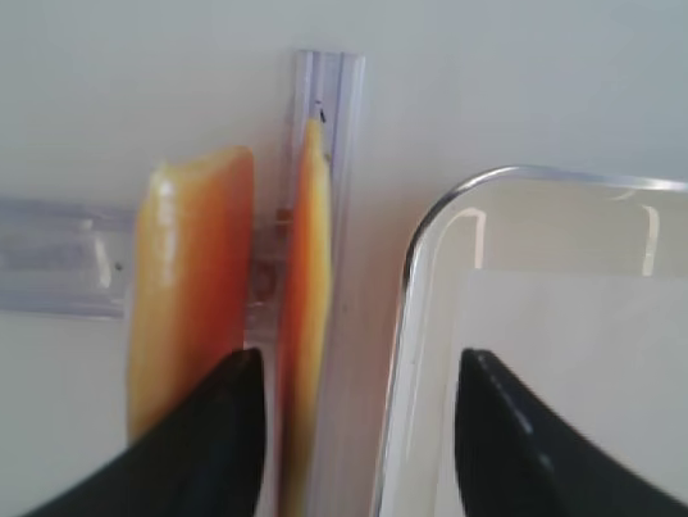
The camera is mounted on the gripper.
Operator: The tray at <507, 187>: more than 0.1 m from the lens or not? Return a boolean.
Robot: True
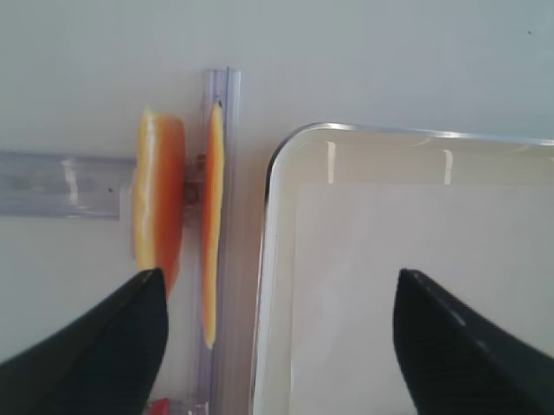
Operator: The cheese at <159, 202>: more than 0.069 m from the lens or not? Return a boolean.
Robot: True
